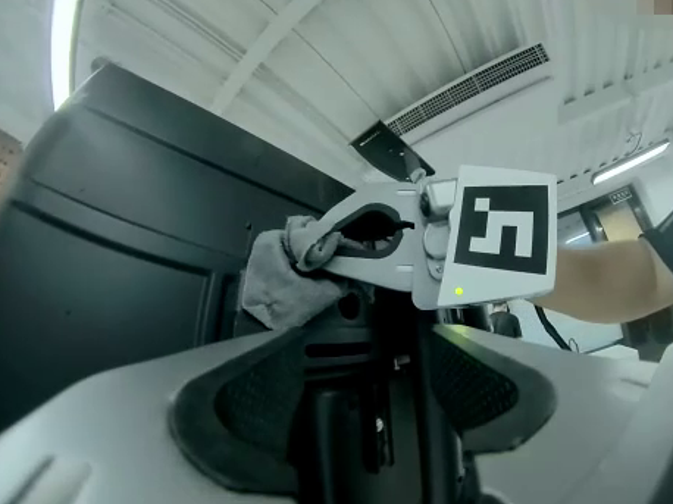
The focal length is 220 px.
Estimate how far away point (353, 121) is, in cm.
167.9
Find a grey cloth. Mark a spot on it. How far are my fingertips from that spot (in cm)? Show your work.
Where the fingertips would meet: at (383, 324), depth ≈ 11.0 cm
Grey cloth: at (278, 296), depth ≈ 17.6 cm
Forward = object depth − fingertip depth = 17.6 − 11.0 = 6.6 cm
Right of the fingertips ≈ -8.4 cm
Down from the fingertips ≈ 0.9 cm
Straight-line distance = √(forward² + right² + down²) = √(6.6² + (-8.4)² + 0.9²) = 10.7 cm
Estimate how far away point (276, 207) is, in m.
0.314
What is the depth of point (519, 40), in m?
1.083
